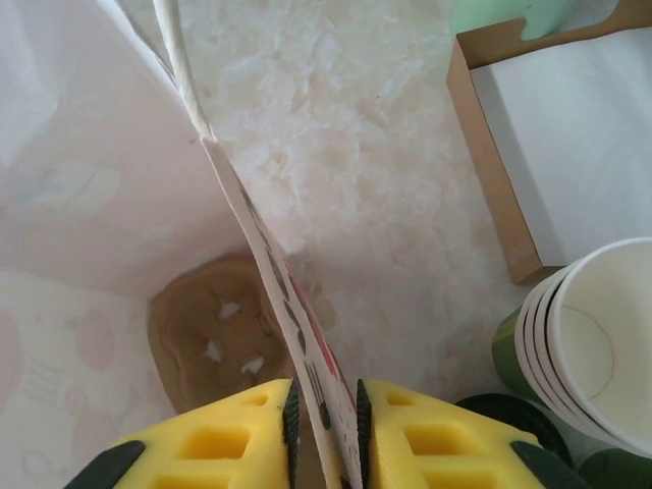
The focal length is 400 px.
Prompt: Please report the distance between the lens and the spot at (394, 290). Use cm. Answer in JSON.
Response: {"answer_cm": 33.2}

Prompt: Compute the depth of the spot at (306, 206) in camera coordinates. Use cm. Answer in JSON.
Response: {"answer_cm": 36.4}

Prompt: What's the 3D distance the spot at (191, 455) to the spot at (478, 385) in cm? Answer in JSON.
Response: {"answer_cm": 28.4}

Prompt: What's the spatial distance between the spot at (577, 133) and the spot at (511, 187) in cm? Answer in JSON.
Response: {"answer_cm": 11.5}

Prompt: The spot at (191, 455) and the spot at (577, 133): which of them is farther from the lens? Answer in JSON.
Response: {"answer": "spot at (577, 133)"}

